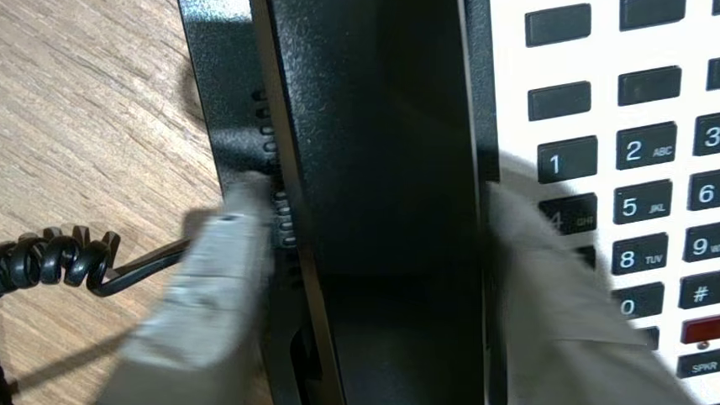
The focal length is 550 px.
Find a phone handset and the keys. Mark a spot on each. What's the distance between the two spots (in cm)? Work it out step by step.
Phone handset: pixel (375, 166), depth ~ 11.1 cm
Keys: pixel (643, 202), depth ~ 14.7 cm
Offset in the image plane ~ 7.5 cm
Depth offset = 14.7 - 11.1 = 3.6 cm
Distance = sqrt(offset in the image plane**2 + depth offset**2) = sqrt(7.5**2 + 3.6**2) = 8.3 cm
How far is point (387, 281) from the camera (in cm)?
11.9
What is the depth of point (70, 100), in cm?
16.9
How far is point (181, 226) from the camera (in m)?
0.182
